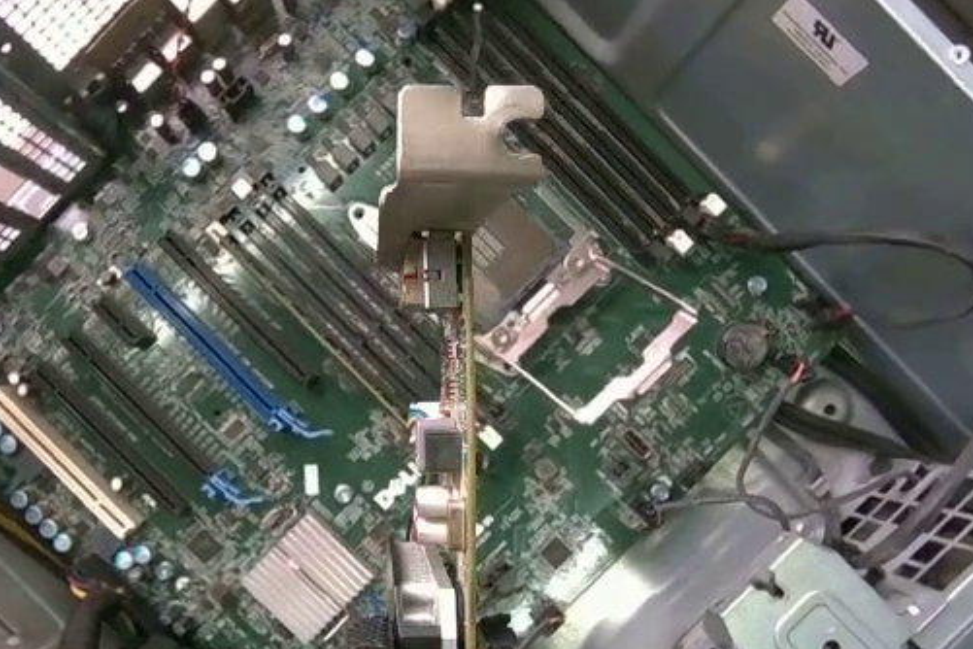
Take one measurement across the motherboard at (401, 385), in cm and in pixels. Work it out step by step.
Actual size ≈ 29.7 cm
Edge pixels: (124, 102), (594, 583)
Apparent size = √((594 - 124)² + (583 - 102)²) = 673 px
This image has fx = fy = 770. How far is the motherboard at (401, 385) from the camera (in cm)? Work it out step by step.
Depth = focal length · actual size / apparent size = 770 · 29.7 / 673 = 34.0 cm
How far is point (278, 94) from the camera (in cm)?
33.5
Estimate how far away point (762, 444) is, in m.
0.36
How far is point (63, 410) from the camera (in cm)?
34.1
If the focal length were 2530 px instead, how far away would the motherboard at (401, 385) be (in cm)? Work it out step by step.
Depth = focal length · actual size / apparent size = 2530 · 29.7 / 673 = 111.7 cm
